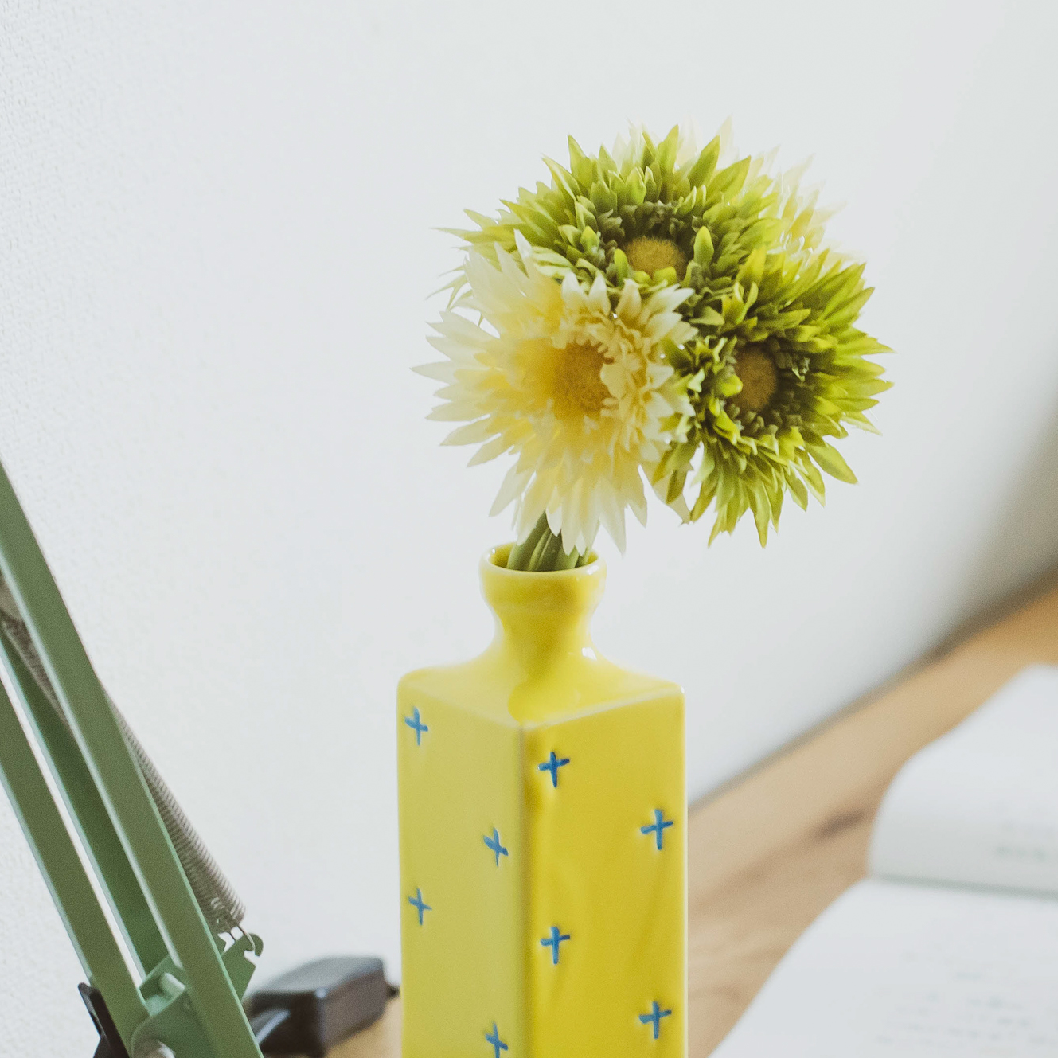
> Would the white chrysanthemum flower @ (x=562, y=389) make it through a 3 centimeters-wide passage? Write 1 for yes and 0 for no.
0
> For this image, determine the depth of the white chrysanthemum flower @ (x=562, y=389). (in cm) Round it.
~78 centimeters
